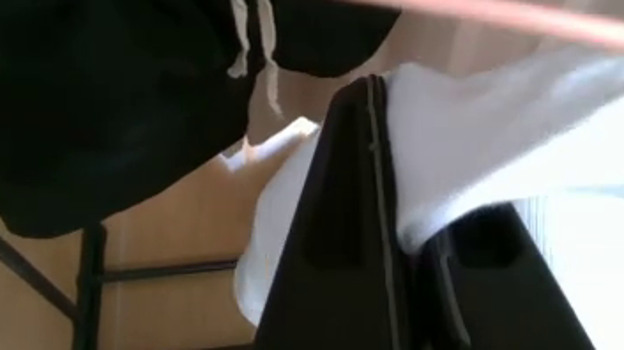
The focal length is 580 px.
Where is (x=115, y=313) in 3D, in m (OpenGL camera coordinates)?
(-0.372, -0.261, -1.130)

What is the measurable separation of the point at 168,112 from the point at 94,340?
2.740ft

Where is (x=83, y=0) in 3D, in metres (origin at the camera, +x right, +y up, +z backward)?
(-0.120, 0.092, -0.299)

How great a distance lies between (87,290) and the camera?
114.0 centimetres

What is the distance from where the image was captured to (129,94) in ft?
1.185

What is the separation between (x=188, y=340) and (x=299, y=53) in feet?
2.520

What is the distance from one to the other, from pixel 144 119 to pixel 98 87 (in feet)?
0.178

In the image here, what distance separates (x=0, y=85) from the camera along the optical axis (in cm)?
30.0

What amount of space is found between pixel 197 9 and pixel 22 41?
0.106 m

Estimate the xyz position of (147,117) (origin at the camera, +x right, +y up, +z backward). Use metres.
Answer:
(-0.111, 0.040, -0.391)

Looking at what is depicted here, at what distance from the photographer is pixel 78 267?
1.163m

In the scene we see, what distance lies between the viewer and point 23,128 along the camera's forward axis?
0.335m

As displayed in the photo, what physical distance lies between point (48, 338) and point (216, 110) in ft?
2.762

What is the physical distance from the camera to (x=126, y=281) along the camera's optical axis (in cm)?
116.1

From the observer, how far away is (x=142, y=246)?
3.961 ft

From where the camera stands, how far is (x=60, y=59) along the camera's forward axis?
31.1cm

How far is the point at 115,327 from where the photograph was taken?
111.7cm

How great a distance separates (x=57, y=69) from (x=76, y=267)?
0.941m
